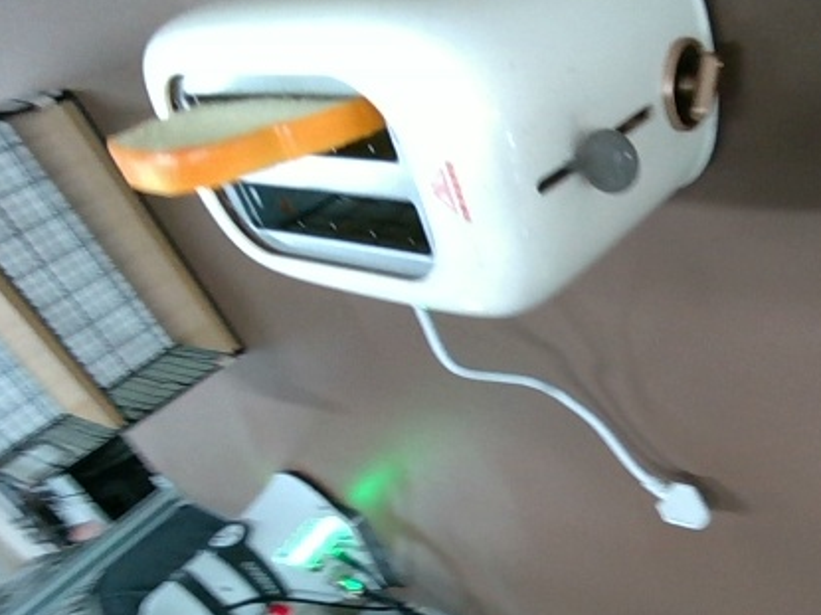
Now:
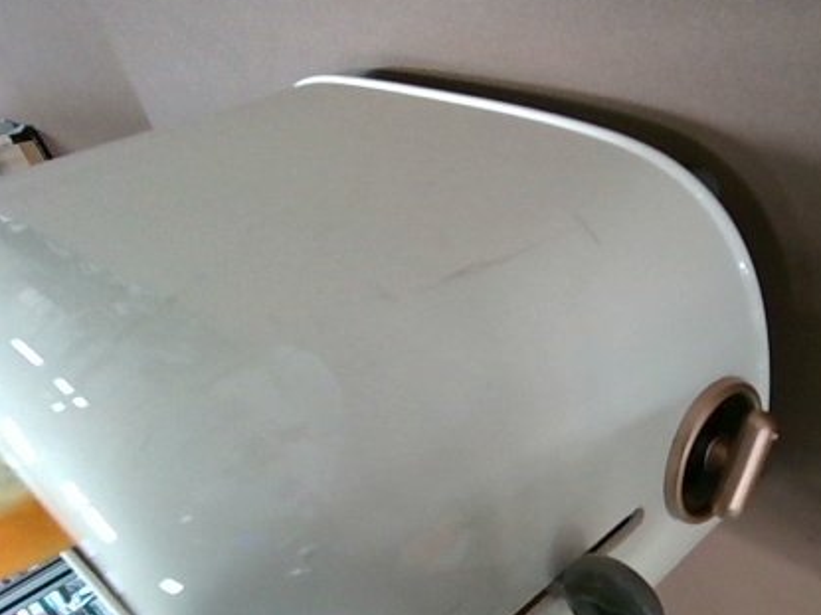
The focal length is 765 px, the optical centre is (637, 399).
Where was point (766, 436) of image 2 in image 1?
[714, 64]
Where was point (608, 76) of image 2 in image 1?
out of view
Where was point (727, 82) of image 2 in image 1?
out of view
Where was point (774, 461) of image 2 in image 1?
[723, 130]
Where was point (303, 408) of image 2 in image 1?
[484, 5]
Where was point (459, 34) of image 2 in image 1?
out of view
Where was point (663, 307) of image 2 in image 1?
out of view
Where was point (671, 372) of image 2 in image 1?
[654, 22]
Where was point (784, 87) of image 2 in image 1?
out of view
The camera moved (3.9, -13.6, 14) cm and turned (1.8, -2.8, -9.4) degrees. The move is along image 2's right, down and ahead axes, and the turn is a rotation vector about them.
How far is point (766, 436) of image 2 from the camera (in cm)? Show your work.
Same point in image 1: (714, 64)
Lens distortion: small
Without the rotation = (714, 64) rotated by (-1.8, 2.8, 9.4) degrees = (802, 110)
Parallax in y = 110 - 436 = -326 px
Pixels from centre = 110 - 399 = -289 px
Depth = (focal length × move down - pixels from centre × move ahead) / parallax = (765 × (-13.6) - (-289) × 14) / (-326) = (-10404 - (-4046)) / (-326) = -6358 / (-326) = 19.5 cm
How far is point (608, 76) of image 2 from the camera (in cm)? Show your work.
Same point in image 1: out of view, so can't triangulate
Depth by eye ≈ 21.5 cm
